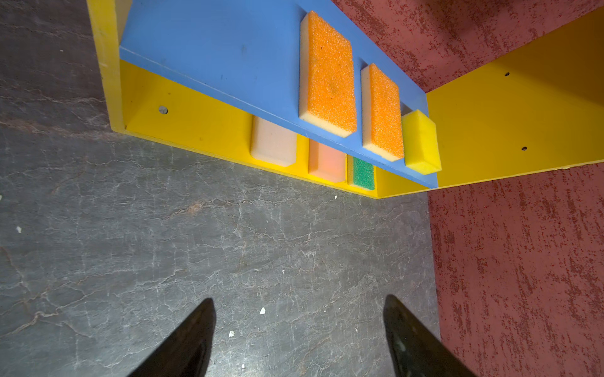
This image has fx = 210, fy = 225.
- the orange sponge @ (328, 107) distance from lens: 22.2 centimeters.
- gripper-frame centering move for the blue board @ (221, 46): 6.4 centimeters to the left / 10.7 centimeters up.
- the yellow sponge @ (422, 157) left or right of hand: Right.
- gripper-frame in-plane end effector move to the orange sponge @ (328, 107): 3.2 centimeters to the right / 5.7 centimeters up.
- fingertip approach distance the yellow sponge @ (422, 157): 24.9 centimeters.
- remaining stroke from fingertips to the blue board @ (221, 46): 15.1 centimeters.
